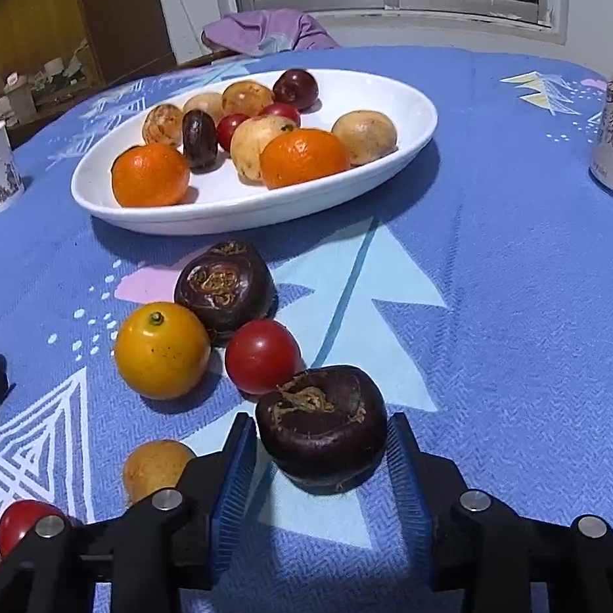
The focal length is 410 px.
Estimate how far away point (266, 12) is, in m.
0.892
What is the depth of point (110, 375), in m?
0.162
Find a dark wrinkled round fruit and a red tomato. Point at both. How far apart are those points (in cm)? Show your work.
Dark wrinkled round fruit: at (324, 424), depth ≈ 11.5 cm
Red tomato: at (261, 359), depth ≈ 13.4 cm
Difference in the image plane ≈ 2.7 cm
Depth difference = 13.4 - 11.5 = 1.9 cm
Straight-line distance = √(difference in the image plane² + depth difference²) = √(2.7² + 1.9²) = 3.3 cm
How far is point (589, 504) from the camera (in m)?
0.103
